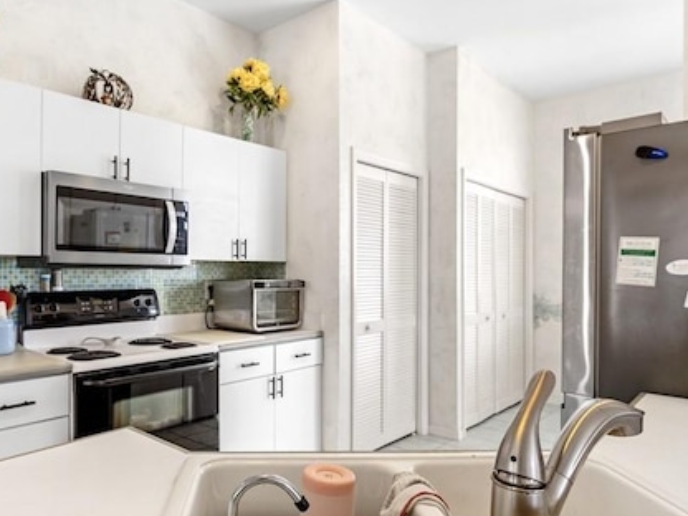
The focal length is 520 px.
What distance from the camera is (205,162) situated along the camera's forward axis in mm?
3001

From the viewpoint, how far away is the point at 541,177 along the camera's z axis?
18.7ft

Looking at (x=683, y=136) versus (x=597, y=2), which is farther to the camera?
(x=597, y=2)

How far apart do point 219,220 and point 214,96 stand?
95 cm

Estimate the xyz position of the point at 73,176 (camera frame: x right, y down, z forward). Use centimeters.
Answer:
(-126, -38, 226)

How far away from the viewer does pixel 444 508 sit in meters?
0.85

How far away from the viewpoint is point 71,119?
2350 millimetres

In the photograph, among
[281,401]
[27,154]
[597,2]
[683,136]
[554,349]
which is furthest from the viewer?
[554,349]

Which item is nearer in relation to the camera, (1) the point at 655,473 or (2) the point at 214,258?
(1) the point at 655,473

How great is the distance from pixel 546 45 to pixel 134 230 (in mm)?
3491

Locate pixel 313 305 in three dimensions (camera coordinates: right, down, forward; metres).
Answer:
(-0.22, 0.31, 3.39)

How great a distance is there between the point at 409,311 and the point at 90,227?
2.50 m

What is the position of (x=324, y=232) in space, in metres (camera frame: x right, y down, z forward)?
(-0.14, -0.16, 3.35)

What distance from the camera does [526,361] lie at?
5587mm

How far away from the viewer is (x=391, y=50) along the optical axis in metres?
3.90

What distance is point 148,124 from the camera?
2.69 m

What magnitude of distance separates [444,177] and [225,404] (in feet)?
8.26

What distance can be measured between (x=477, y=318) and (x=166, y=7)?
3331 mm

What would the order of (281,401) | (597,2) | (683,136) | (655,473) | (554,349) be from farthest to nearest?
(554,349) > (597,2) > (281,401) > (683,136) > (655,473)

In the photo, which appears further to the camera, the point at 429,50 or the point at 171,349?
the point at 429,50

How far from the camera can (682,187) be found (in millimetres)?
1829

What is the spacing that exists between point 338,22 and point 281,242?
4.71ft

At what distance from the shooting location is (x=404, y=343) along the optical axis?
4.02 metres
